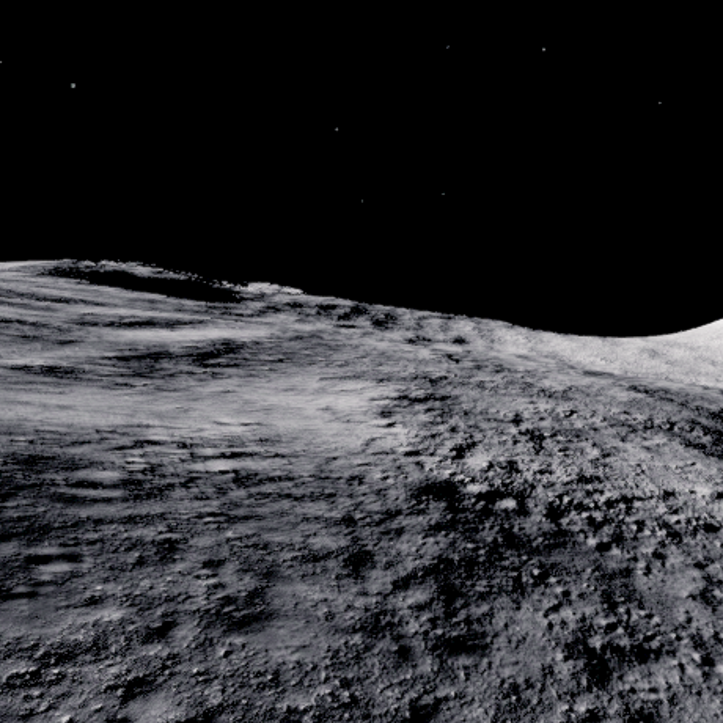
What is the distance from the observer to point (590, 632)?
1136cm

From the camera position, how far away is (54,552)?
9612 mm

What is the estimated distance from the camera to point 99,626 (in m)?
7.97

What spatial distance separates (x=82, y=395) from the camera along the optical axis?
22.0m

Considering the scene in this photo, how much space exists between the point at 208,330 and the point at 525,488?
46.7m

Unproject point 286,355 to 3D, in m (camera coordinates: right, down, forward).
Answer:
(-7.09, -0.52, 47.01)

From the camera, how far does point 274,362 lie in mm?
43288

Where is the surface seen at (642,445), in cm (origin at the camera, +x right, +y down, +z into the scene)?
(1698, 508, 3166)

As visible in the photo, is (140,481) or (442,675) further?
(140,481)

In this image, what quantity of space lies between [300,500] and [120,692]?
27.3 ft

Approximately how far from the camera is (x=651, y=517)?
19.1m

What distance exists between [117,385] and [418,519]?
18159 millimetres

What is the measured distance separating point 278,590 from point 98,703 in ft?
13.2

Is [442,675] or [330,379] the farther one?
[330,379]

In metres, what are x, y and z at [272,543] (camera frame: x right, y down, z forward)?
(-2.12, 4.28, 12.06)

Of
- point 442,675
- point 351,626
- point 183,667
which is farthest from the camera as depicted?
point 351,626

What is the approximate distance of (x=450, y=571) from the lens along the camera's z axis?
500 inches

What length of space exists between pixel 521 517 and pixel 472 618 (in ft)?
22.5

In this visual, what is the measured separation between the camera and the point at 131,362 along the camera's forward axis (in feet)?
112

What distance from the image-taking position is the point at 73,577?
9.00 meters

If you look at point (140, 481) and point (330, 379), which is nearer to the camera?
point (140, 481)

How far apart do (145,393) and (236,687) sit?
66.3 feet

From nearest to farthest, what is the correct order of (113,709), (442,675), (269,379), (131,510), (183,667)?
1. (113,709)
2. (183,667)
3. (442,675)
4. (131,510)
5. (269,379)
